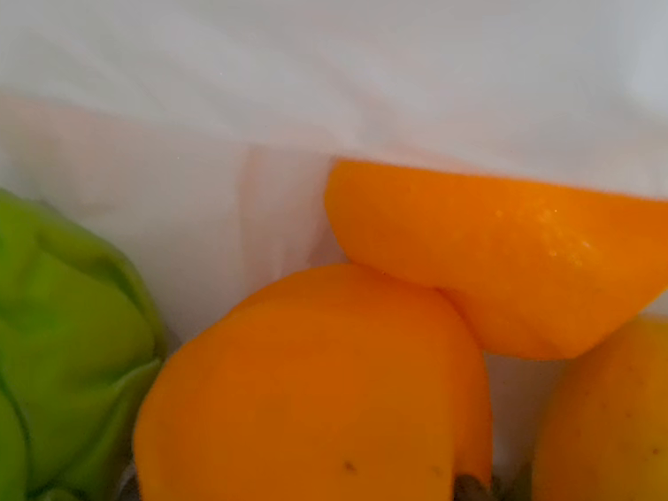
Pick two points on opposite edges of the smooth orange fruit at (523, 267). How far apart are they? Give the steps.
Real size ≈ 2.9 cm
Edge pixels: (513, 355), (534, 183)
Size in pixels = sqrt((534 - 513)^2 + (355 - 183)^2) = 173 px
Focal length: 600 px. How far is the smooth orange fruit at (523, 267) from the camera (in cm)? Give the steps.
Distance = focal length * real size / size in pixels = 600 * 2.9 / 173 = 10.1 cm
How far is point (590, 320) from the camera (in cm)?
10.1
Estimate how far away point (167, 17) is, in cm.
15.7
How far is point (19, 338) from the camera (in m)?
0.095
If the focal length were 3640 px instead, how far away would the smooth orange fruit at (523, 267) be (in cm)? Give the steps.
Distance = focal length * real size / size in pixels = 3640 * 2.9 / 173 = 61.0 cm
